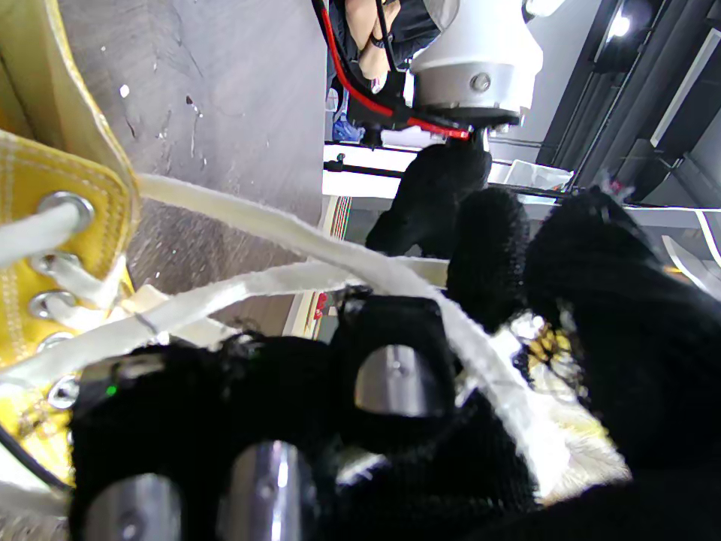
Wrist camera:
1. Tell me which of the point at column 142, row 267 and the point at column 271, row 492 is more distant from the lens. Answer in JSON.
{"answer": "point at column 142, row 267"}
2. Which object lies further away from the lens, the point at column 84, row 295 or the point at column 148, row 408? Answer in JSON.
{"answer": "point at column 84, row 295"}
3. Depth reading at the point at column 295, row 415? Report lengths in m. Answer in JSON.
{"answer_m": 0.061}
